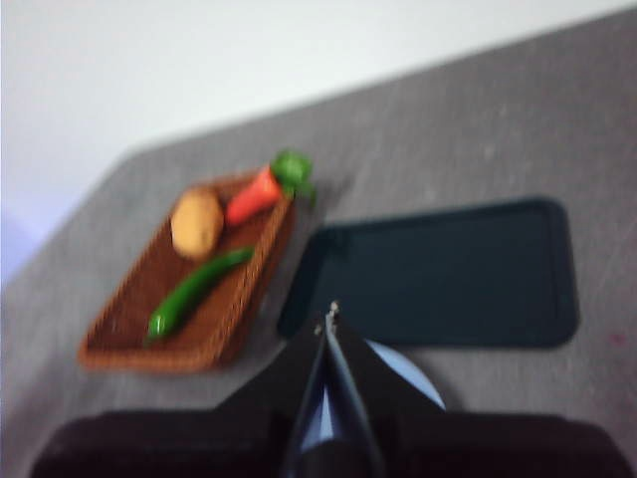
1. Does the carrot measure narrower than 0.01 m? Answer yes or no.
no
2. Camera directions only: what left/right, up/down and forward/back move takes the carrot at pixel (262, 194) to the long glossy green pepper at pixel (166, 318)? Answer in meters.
left by 0.095 m, then down by 0.138 m, then back by 0.051 m
